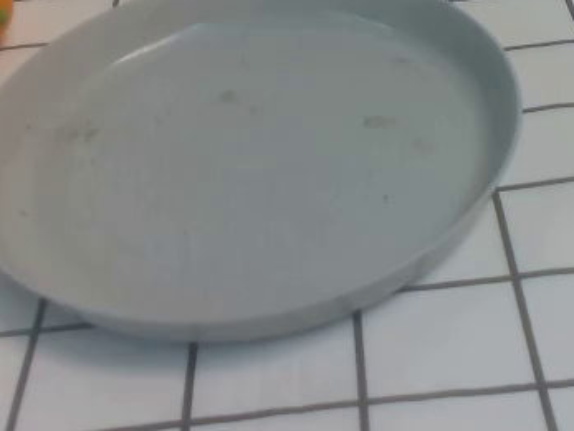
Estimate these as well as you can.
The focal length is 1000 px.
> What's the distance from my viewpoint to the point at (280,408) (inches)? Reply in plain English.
Close to 11.1 inches.
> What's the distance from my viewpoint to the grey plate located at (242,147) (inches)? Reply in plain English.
Close to 14.3 inches.
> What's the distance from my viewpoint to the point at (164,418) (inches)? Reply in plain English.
Close to 11.3 inches.
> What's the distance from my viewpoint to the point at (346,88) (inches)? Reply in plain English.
Close to 14.9 inches.
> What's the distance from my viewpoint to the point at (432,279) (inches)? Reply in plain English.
Close to 12.1 inches.
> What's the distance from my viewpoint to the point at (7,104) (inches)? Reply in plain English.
Close to 14.8 inches.
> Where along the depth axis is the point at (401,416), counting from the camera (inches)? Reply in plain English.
It's roughly 10.8 inches from the lens.
